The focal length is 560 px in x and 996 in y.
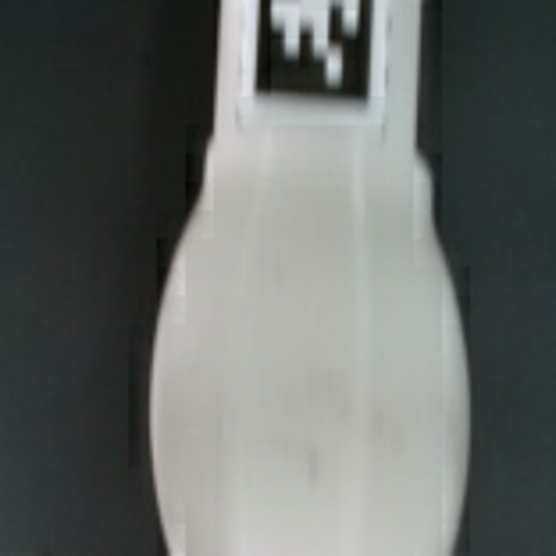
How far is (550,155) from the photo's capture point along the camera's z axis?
14.2 centimetres

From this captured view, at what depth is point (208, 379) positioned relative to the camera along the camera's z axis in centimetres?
8.9

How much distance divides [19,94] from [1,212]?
0.054ft

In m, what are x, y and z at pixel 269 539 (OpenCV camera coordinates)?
(-0.001, 0.023, 0.087)

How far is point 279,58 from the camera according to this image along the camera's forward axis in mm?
94

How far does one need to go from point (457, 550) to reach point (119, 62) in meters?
0.108

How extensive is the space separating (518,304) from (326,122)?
7.4 centimetres

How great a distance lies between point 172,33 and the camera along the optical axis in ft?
0.455

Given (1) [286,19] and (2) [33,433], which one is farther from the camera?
(2) [33,433]

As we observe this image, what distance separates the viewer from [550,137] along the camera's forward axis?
14.2cm

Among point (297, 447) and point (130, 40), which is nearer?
point (297, 447)

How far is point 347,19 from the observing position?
0.308ft

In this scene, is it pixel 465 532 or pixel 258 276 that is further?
pixel 465 532

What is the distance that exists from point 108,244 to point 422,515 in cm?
8.6

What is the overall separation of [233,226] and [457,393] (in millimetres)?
39

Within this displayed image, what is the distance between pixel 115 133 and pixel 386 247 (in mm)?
77

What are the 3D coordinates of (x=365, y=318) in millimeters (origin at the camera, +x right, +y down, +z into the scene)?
(14, 4, 87)

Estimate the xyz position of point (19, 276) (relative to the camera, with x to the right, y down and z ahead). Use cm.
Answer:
(-6.3, 0.0, 13.8)

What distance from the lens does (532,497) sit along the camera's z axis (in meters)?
0.142

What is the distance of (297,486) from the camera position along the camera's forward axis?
8.6 centimetres

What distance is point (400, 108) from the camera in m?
0.093
